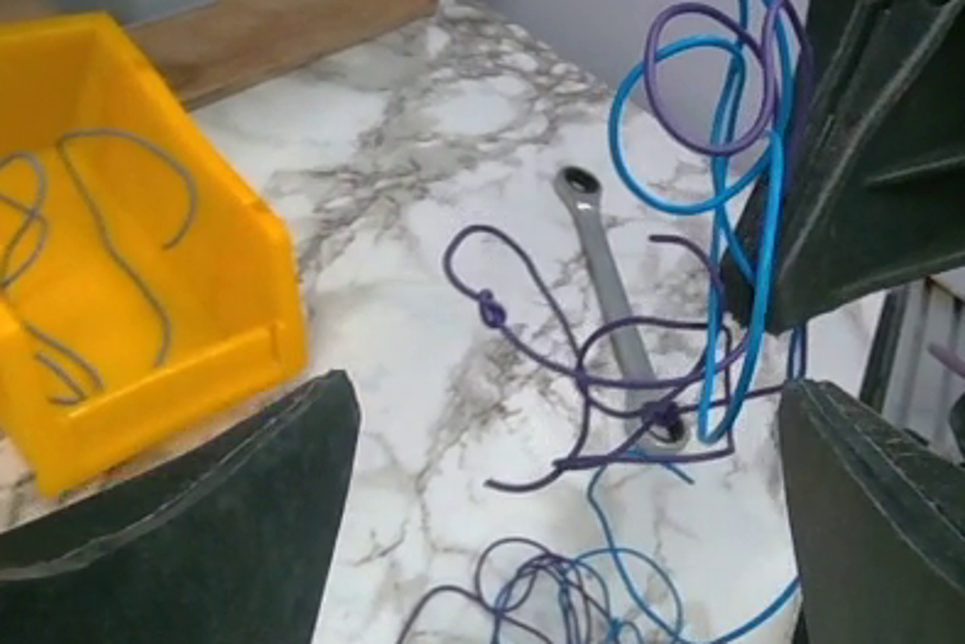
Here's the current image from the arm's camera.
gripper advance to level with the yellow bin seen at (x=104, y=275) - 20.2 cm
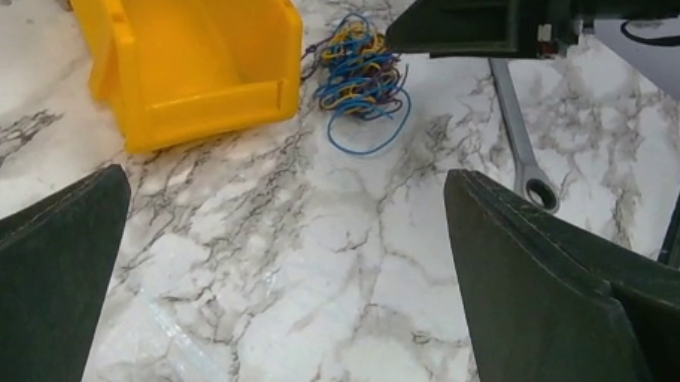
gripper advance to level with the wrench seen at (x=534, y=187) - 17.8 cm
